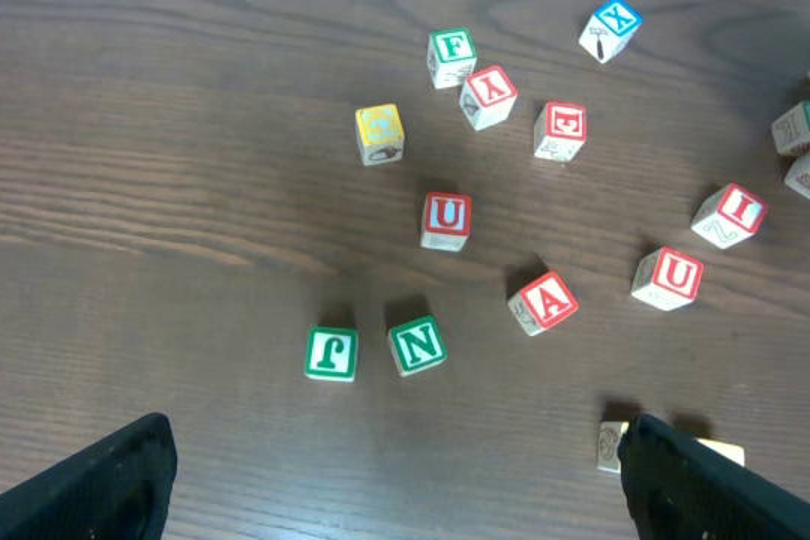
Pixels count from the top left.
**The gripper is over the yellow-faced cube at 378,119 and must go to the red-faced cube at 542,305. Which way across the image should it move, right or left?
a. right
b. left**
a.

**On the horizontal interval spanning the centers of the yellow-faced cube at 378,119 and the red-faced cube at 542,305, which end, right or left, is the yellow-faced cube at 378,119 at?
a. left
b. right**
a.

